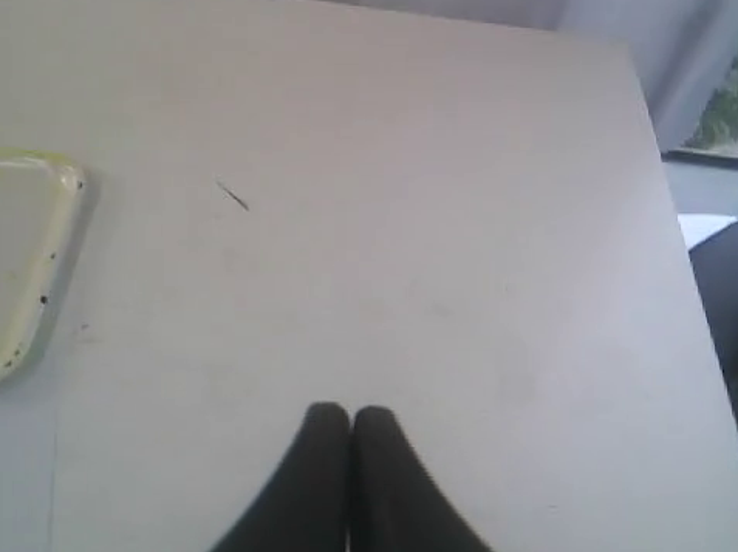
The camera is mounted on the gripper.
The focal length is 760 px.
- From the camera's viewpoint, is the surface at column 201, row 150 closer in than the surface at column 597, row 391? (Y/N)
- N.
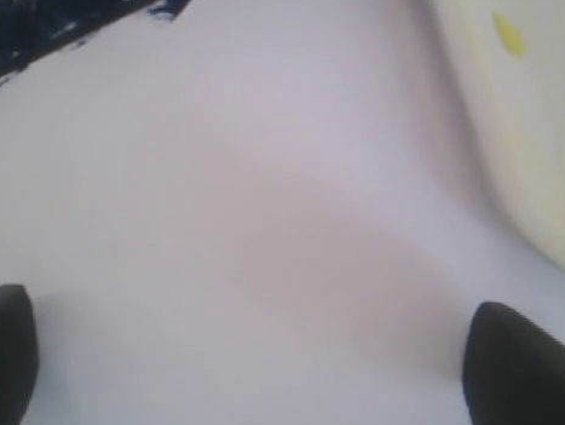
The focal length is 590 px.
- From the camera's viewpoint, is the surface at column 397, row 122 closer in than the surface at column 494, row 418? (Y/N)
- N.
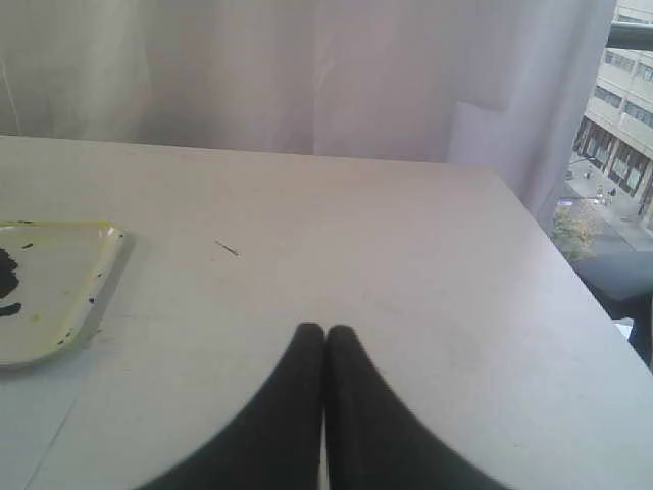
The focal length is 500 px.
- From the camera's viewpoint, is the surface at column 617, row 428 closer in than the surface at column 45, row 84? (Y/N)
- Y.
